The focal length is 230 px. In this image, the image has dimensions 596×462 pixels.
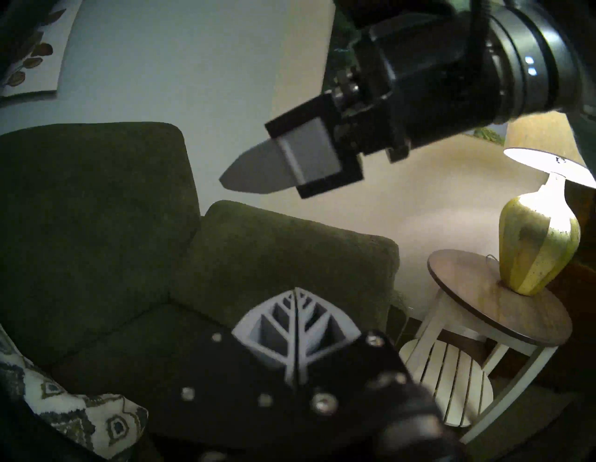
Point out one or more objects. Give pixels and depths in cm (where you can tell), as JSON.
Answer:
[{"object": "lit yellow-green lamp", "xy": [538, 245]}, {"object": "round side table", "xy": [503, 309], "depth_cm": 56.5}]

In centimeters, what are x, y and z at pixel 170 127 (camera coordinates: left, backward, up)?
(35.4, -58.5, 29.1)

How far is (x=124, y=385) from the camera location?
0.314 meters

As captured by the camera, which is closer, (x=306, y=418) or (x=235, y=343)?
(x=306, y=418)

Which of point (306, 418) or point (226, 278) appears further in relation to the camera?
point (226, 278)

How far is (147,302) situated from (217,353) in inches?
21.02

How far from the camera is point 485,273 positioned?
782mm

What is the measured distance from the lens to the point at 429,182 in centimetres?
116.6

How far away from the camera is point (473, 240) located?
3.737ft

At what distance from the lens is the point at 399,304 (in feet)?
1.664

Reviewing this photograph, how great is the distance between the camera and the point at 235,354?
0.070 metres

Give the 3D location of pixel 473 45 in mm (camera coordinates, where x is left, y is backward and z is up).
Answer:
(-77, -75, 82)

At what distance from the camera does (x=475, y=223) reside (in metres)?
1.111

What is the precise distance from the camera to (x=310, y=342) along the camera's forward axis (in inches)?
3.03

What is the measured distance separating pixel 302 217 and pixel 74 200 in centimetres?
131.2

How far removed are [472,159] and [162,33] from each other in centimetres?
149.2

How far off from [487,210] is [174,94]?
1.585m

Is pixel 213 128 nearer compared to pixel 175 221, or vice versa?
pixel 175 221
